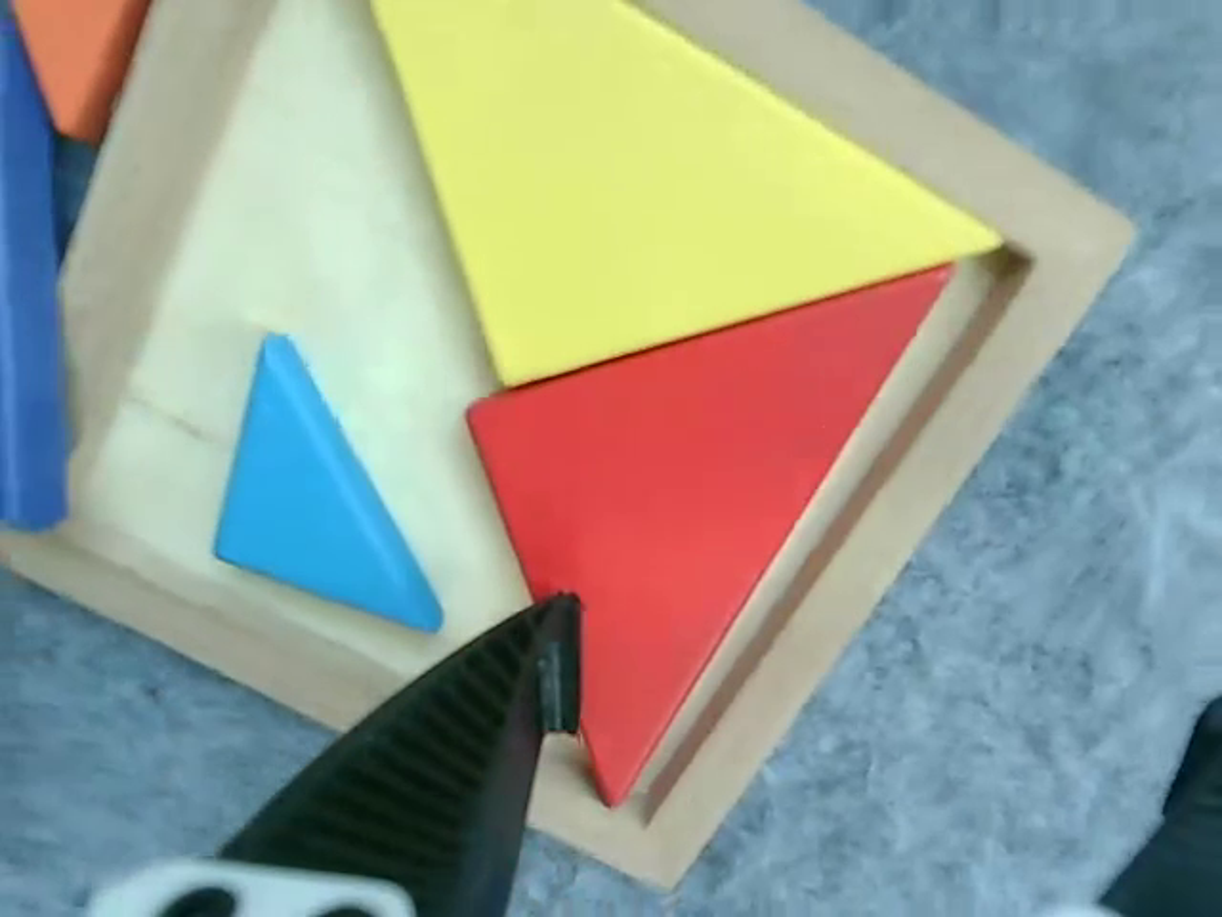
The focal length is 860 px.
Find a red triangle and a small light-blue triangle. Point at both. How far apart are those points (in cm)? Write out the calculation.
Red triangle: pixel (655, 472), depth ≈ 12.1 cm
Small light-blue triangle: pixel (308, 524), depth ≈ 12.3 cm
Gap across the image ≈ 5.0 cm
Depth gap = 12.3 - 12.1 = 0.2 cm
Distance = √(gap across the image² + depth gap²) = √(5.0² + 0.2²) = 5.0 cm
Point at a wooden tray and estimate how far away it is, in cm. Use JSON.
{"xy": [260, 191], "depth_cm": 11.9}
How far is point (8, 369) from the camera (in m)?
0.109
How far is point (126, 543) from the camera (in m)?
0.133
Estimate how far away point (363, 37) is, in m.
0.113
